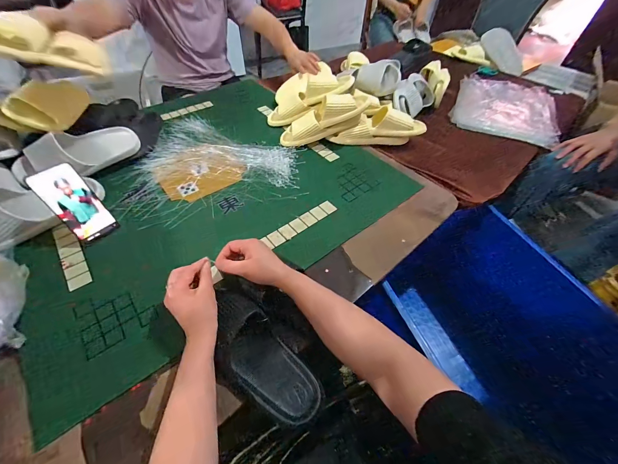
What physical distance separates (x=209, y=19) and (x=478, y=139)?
116.7cm

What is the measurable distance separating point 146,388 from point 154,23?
1.270m

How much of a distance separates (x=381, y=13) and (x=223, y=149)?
1616 millimetres

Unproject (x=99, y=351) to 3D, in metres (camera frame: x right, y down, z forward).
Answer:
(-0.347, 0.198, 0.441)

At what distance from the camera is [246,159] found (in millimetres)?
760

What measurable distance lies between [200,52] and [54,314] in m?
1.127

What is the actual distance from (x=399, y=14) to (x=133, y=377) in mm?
2076

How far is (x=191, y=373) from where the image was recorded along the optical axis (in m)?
0.365

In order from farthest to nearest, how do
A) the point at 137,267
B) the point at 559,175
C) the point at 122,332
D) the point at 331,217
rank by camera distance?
the point at 559,175 > the point at 331,217 > the point at 137,267 > the point at 122,332

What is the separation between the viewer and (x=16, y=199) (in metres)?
0.552

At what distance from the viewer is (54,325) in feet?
1.512

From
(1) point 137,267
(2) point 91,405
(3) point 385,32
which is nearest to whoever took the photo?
(2) point 91,405

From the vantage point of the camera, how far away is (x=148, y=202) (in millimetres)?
654

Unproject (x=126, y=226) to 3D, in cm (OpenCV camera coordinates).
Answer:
(-40.8, -1.3, 59.5)

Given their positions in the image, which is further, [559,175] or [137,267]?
[559,175]

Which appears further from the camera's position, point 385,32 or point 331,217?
point 385,32

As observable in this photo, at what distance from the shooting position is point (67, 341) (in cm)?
44.5

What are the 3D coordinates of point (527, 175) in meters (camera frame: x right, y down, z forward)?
(0.741, -0.191, 0.905)

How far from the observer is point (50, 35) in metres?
0.591

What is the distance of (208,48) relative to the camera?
3.813 feet

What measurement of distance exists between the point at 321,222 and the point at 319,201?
2.50 inches

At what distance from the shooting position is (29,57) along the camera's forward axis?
1.811 ft

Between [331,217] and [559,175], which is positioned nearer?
[331,217]
